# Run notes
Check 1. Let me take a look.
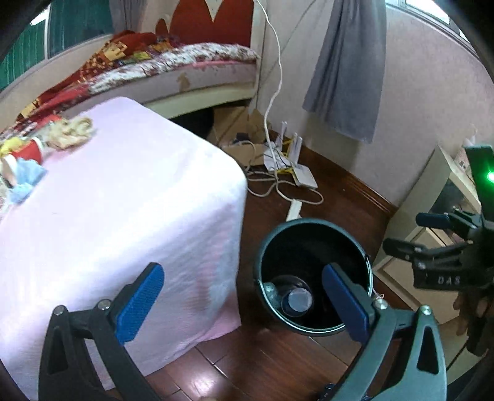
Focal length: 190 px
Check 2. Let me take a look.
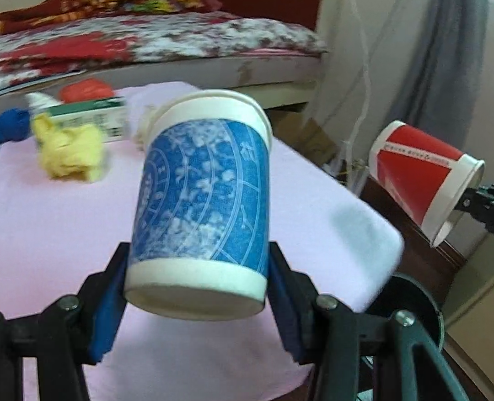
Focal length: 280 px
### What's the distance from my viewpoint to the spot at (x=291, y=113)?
Looks like 44.6 inches.

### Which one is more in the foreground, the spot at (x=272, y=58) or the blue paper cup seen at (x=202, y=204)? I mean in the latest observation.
The closer one is the blue paper cup seen at (x=202, y=204).

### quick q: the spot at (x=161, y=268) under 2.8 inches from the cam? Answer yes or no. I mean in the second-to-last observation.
no

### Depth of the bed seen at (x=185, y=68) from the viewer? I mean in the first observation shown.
It's roughly 22.1 inches from the lens.

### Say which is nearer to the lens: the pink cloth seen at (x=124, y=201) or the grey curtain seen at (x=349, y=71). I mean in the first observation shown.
It looks like the pink cloth is nearer.

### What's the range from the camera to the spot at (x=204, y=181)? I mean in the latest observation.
3.7 inches or so.

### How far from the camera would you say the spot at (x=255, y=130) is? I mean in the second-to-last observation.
Its depth is about 36.4 inches.

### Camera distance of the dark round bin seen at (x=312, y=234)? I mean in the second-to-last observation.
Its depth is about 16.1 inches.

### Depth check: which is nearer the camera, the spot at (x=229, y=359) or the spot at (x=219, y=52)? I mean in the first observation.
The spot at (x=229, y=359) is closest.

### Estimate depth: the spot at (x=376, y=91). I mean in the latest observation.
The depth is 37.3 inches.

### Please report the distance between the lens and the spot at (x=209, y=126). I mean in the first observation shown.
The depth is 39.2 inches.

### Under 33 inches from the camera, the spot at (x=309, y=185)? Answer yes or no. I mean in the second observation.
yes

